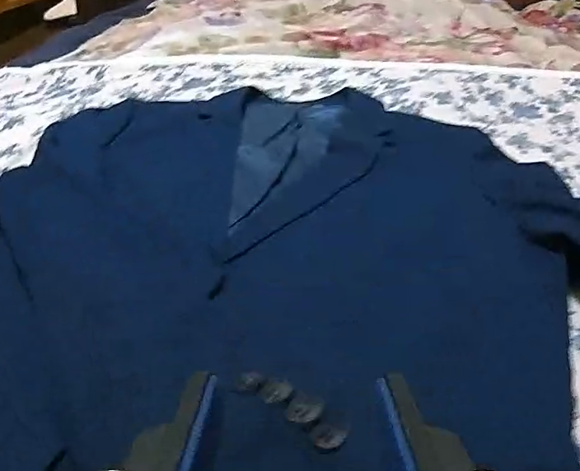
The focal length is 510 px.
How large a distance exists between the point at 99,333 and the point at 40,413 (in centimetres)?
5.0

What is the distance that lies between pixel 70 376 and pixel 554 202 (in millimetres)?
292

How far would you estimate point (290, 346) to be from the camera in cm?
23.3

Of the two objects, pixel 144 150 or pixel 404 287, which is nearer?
pixel 404 287

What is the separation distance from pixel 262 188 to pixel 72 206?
0.128 metres

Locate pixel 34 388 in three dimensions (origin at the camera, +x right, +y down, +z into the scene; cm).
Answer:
(-11.5, 6.7, 20.6)

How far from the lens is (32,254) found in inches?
11.11

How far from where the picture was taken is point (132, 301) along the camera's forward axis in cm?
25.2

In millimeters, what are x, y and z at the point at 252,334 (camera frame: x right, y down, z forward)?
(-17, 46, 239)

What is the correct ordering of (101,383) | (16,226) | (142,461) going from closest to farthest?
(142,461), (101,383), (16,226)

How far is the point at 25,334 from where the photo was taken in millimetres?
235

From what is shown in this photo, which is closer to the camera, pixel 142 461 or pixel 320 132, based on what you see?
pixel 142 461

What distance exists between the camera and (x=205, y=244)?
0.977 feet

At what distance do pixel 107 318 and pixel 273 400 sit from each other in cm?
9.4

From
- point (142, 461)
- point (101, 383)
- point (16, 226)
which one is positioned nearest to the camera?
point (142, 461)

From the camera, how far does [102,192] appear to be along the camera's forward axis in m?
0.342

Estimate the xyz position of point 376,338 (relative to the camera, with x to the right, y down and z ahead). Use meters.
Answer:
(0.040, 0.047, 0.235)

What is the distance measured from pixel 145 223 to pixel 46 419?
0.486 ft

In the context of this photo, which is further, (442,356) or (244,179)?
(244,179)

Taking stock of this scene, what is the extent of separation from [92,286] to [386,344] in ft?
0.500

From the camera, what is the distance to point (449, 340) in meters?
0.230

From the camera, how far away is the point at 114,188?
1.141 feet

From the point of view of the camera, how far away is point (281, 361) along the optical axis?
22.4cm
